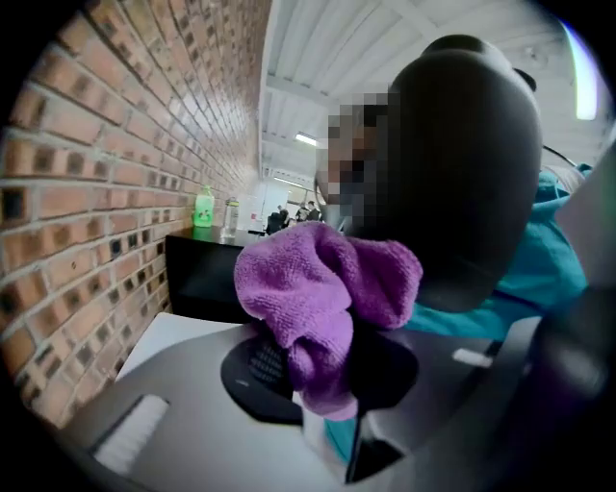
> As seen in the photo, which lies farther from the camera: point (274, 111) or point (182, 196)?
point (274, 111)
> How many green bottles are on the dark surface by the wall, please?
There is one green bottle.
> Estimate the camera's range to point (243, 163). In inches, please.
62.2
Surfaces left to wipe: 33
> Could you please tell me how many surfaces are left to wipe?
There are 33 surfaces left to wipe.
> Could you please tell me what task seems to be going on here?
Handling a cleaning cloth
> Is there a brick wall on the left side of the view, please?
Yes, there is a brick wall on the left.
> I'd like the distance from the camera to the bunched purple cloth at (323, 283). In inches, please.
3.3
